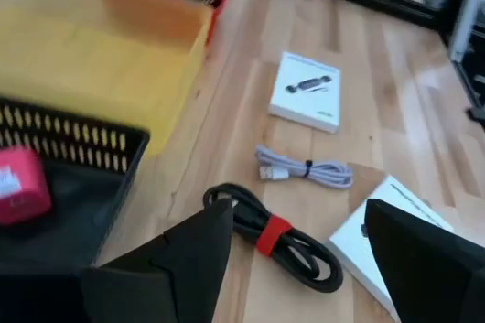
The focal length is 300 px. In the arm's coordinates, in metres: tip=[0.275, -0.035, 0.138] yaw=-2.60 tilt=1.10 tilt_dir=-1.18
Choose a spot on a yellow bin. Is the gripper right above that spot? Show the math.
Yellow bin: pixel (70, 61)
Spot straight below the gripper: (234, 316)
Gap right in the picture: about -0.206 m
Gap up in the picture: about 0.235 m
Picture right, in the arm's axes = (cos(yaw), sin(yaw)) = (cos(-2.60), sin(-2.60)) = (-0.857, -0.516)
Picture up, in the arm's axes = (-sin(yaw), cos(yaw)) = (0.516, -0.857)
Move = gap right * picture right + gap up * picture up = -0.206 * (-0.857, -0.516) + 0.235 * (0.516, -0.857) = (0.298, -0.095) m
New position = tip + move = (0.275, -0.035) + (0.298, -0.095) = (0.573, -0.130) m
Distance to move = sqrt(0.298^2 + (-0.095)^2) = 0.313 m
Lined up (within 0.02 m)? 0.313 >= 0.02, so no
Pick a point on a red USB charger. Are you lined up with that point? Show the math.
Red USB charger: pixel (15, 199)
Spot straight below the gripper: (234, 316)
Gap right in the picture: about -0.157 m
Gap up in the picture: about 0.051 m
Picture right, in the arm's axes = (cos(yaw), sin(yaw)) = (cos(-2.60), sin(-2.60)) = (-0.857, -0.516)
Picture up, in the arm's axes = (-sin(yaw), cos(yaw)) = (0.516, -0.857)
Move = gap right * picture right + gap up * picture up = -0.157 * (-0.857, -0.516) + 0.051 * (0.516, -0.857) = (0.161, 0.037) m
New position = tip + move = (0.275, -0.035) + (0.161, 0.037) = (0.436, 0.002) m
Distance to move = sqrt(0.161^2 + 0.037^2) = 0.165 m
Lined up (within 0.02 m)? 0.165 >= 0.02, so no
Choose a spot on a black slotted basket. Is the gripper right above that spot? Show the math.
Black slotted basket: pixel (91, 149)
Spot straight below the gripper: (234, 316)
Gap right in the picture: about -0.131 m
Gap up in the picture: about 0.104 m
Picture right, in the arm's axes = (cos(yaw), sin(yaw)) = (cos(-2.60), sin(-2.60)) = (-0.857, -0.516)
Picture up, in the arm's axes = (-sin(yaw), cos(yaw)) = (0.516, -0.857)
Move = gap right * picture right + gap up * picture up = -0.131 * (-0.857, -0.516) + 0.104 * (0.516, -0.857) = (0.166, -0.022) m
New position = tip + move = (0.275, -0.035) + (0.166, -0.022) = (0.441, -0.057) m
Distance to move = sqrt(0.166^2 + (-0.022)^2) = 0.167 m
Lined up (within 0.02 m)? 0.167 >= 0.02, so no
